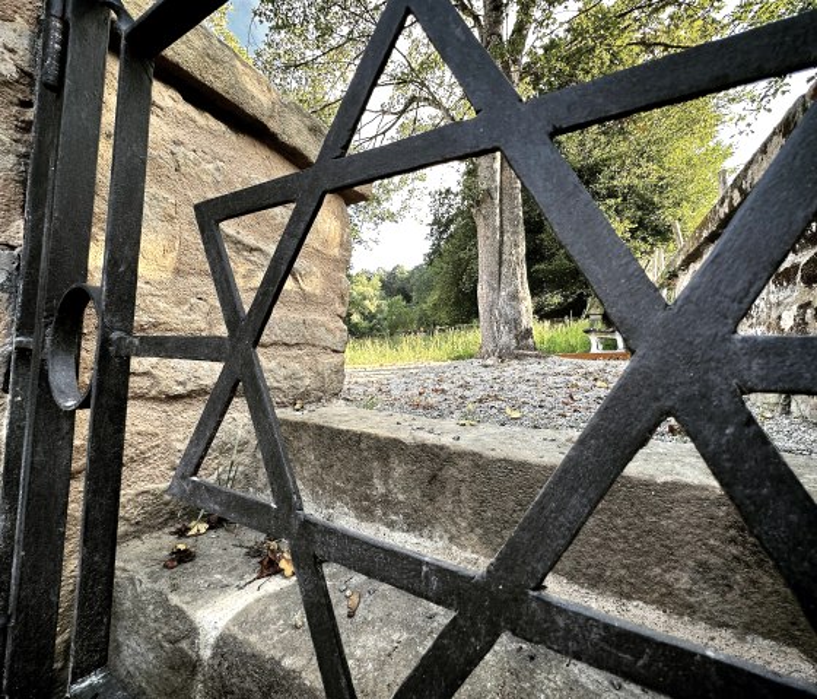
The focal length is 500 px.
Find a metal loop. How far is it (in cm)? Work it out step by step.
Pixel: (72, 346)
Edge pixels: (63, 409), (79, 285)
Size in pixels = √((79 - 63)² + (409 - 285)²) = 125 px
Real size ≈ 10.6 cm
Depth = focal length · real size / size in pixels = 500 · 10.6 / 125 = 42.4 cm
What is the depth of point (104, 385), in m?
0.40
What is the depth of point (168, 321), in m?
0.61
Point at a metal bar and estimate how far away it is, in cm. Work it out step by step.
Pixel: (111, 369)
Edge pixels: (85, 676), (124, 41)
Size in pixels = √((124 - 85)² + (676 - 41)²) = 636 px
Real size ≈ 51.0 cm
Depth = focal length · real size / size in pixels = 500 · 51.0 / 636 = 40.1 cm
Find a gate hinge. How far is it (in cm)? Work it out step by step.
Pixel: (53, 51)
Edge pixels: (51, 89), (54, 15)
Size in pixels = √((54 - 51)² + (89 - 15)²) = 74 px
Real size ≈ 6.7 cm
Depth = focal length · real size / size in pixels = 500 · 6.7 / 74 = 45.3 cm
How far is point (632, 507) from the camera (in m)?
0.45
